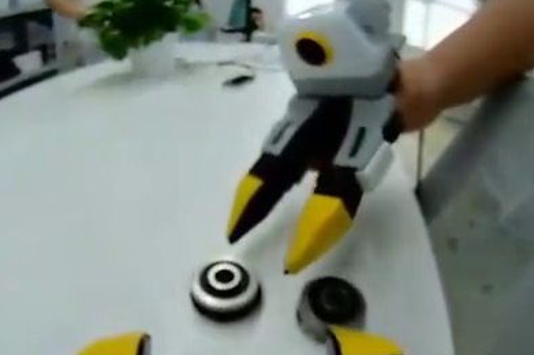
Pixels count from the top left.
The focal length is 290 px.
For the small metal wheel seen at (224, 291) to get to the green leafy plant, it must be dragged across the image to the left.
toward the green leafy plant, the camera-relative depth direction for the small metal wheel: farther
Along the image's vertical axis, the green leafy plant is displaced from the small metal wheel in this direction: up.
